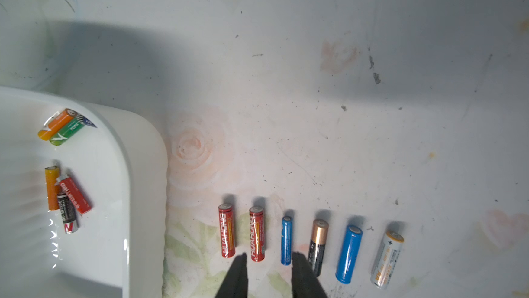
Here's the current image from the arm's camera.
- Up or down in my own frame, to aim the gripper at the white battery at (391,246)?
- Down.
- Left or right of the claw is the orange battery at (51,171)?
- Left.
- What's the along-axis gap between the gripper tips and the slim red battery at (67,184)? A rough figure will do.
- 11 centimetres.
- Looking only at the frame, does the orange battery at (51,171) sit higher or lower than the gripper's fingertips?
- Higher.
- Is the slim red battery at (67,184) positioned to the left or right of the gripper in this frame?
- Left.
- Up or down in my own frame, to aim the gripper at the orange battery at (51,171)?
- Down.
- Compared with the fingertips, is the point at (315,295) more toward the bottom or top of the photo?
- Bottom.
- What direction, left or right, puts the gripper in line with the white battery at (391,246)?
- Right.
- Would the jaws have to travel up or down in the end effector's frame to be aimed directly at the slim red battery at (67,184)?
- Down.
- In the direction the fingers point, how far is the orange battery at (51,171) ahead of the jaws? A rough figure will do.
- 11 centimetres.
